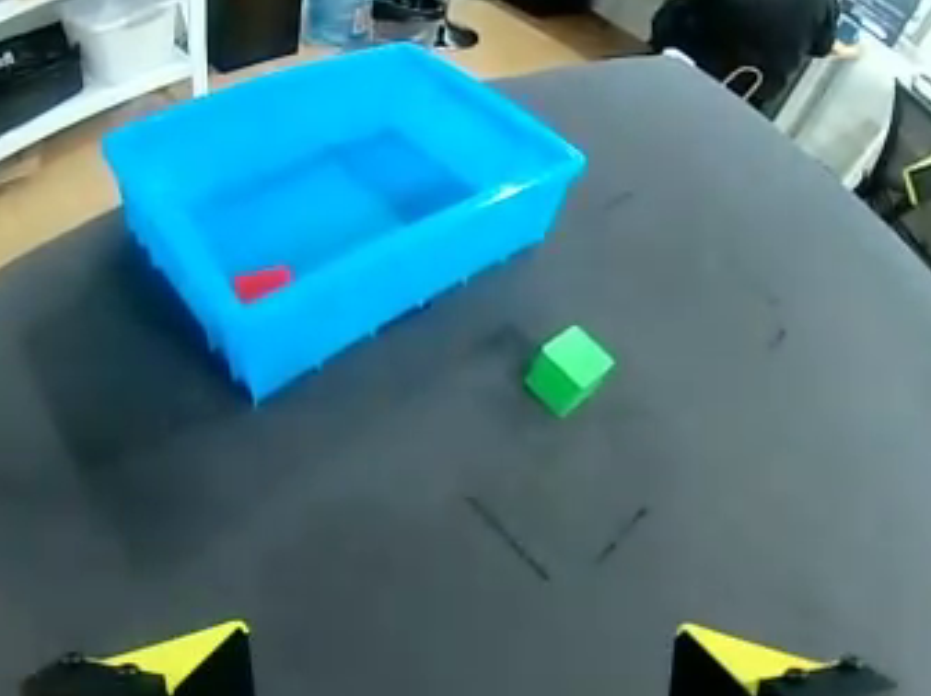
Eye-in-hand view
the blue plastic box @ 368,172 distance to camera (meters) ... 0.363
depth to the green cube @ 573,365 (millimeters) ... 282
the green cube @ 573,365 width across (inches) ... 1.6
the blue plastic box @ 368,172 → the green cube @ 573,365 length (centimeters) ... 19.9
